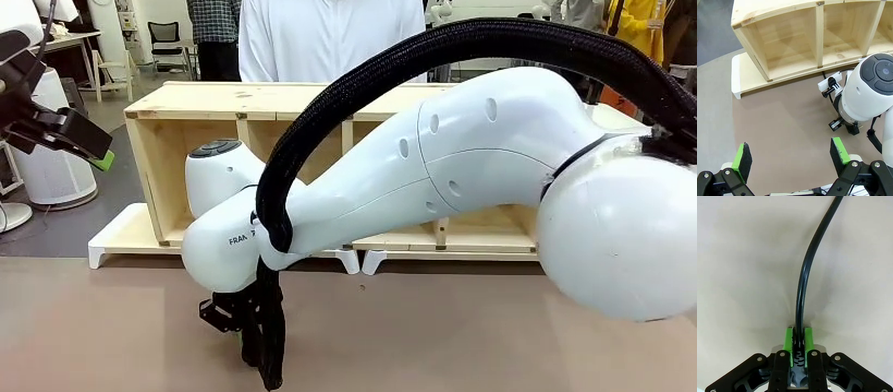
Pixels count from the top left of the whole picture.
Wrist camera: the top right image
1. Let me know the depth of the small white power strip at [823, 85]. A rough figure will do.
408 millimetres.
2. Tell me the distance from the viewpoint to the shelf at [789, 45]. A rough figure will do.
577 millimetres.
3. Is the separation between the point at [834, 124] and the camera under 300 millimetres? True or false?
False.
